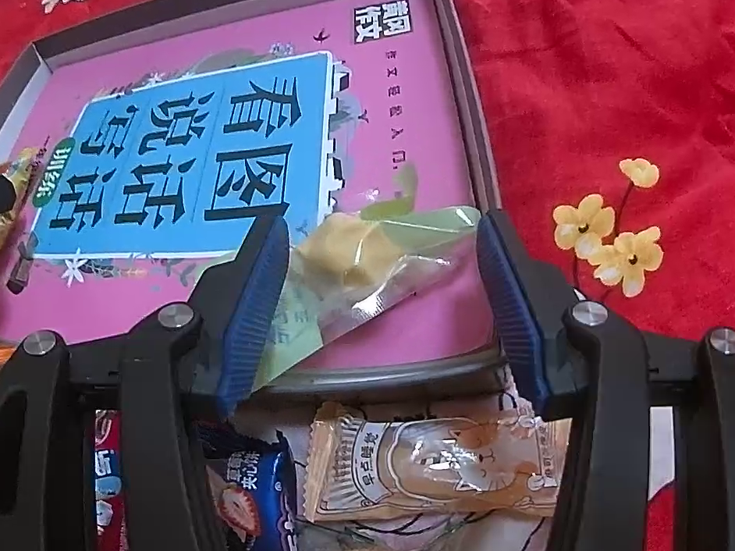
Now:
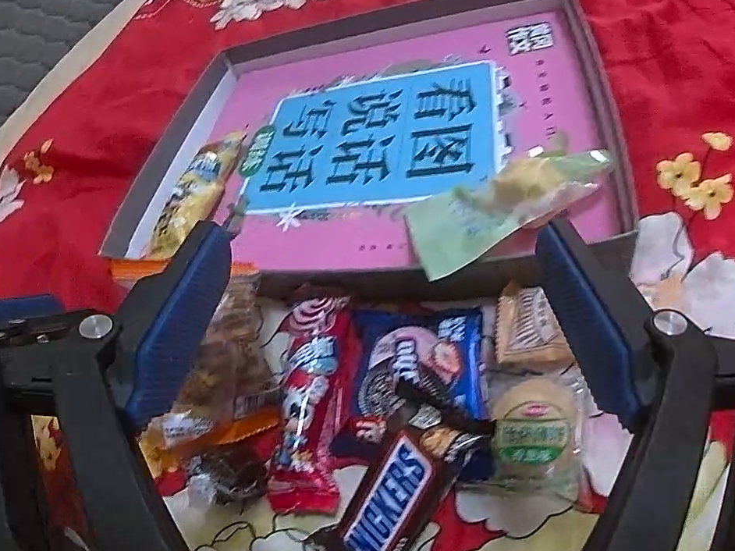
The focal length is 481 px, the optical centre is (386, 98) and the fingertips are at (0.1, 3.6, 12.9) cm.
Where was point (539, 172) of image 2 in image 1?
[364, 245]
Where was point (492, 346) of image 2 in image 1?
[302, 495]
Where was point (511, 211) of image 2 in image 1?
[323, 299]
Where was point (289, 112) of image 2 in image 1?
[91, 121]
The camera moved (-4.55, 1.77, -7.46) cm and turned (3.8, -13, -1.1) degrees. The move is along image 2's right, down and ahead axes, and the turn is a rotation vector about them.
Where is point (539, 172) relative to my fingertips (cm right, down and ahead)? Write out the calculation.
Same point in image 1: (364, 245)
Lens distortion: small
Without the rotation = (364, 245) rotated by (-3.8, 13, 1.1) degrees = (472, 284)
Shift in y = 284 − 172 = 112 px
Pixels from centre = 284 − 98 = 186 px
Depth = (focal length × move down − pixels from centre × move ahead) ÷ shift = (481 × 1.77 − 186 × (-7.46)) ÷ 112 = (851.37 − (-1387.56)) ÷ 112 = 2238.93 ÷ 112 = 20.0 cm
Right of the camera ≈ 6.7 cm
Down from the camera ≈ 3.2 cm
From the fingertips = (right, down, depth) − fingertips = (6.7, 3.2, 20.0) − (0.1, 3.6, 12.9) = (6.6, -0.4, 7.1) cm
Would closing now pinch that exact spot? no
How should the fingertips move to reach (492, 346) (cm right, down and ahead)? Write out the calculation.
Same point in image 1: (302, 495)
Lens distortion: too large to triangulate
Depth by eye ≈ 17.0 cm
Right of the camera ≈ 4.2 cm
Down from the camera ≈ 9.9 cm
From the fingertips = (right, down, depth) − fingertips = (4.2, 9.9, 17.0) − (0.1, 3.6, 12.9) = (4.1, 6.3, 4.1) cm
Would closing now pinch that exact spot? no
